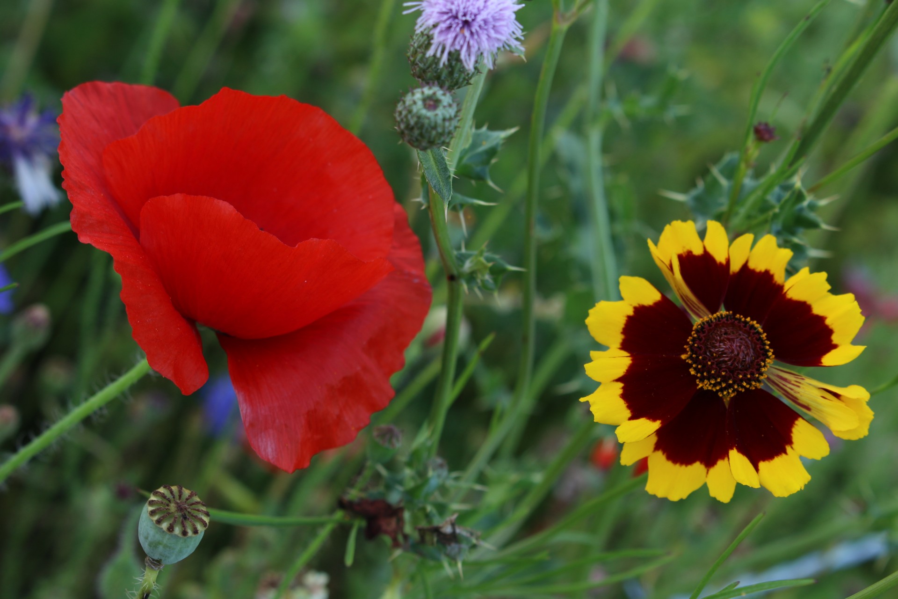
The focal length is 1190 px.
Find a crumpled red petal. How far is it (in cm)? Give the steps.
Pixel: (113, 230)
Edges: (83, 84), (183, 391)
Apparent size = sqrt((183 - 83)^2 + (391 - 84)^2) = 323 px
Physical size: about 5.5 cm
Depth = focal length * physical size / apparent size = 1190 * 5.5 / 323 = 20.3 cm
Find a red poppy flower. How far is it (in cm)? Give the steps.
Pixel: (250, 252)
Edges: (91, 83), (388, 400)
Apparent size = sqrt((388 - 91)^2 + (400 - 83)^2) = 434 px
Physical size: about 7.9 cm
Depth = focal length * physical size / apparent size = 1190 * 7.9 / 434 = 21.7 cm
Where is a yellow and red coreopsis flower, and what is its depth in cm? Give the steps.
Pixel: (725, 366)
Edges: (590, 312), (867, 426)
Apparent size = sqrt((867 - 590)^2 + (426 - 312)^2) = 300 px
Physical size: about 5.5 cm
Depth = focal length * physical size / apparent size = 1190 * 5.5 / 300 = 21.8 cm
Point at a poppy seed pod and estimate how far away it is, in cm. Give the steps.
Pixel: (171, 523)
Edges: (156, 560), (186, 489)
Apparent size = sqrt((186 - 156)^2 + (560 - 489)^2) = 77 px
Physical size: about 1.3 cm
Depth = focal length * physical size / apparent size = 1190 * 1.3 / 77 = 20.1 cm
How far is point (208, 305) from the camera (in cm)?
21.1
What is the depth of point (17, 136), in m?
0.30
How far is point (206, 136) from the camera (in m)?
0.22
